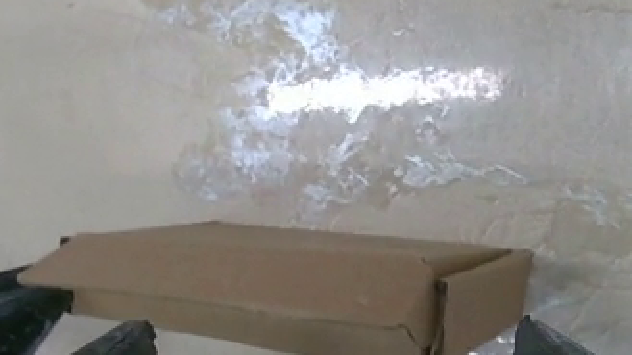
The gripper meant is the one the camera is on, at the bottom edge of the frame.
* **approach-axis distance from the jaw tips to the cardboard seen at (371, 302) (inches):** 1.2
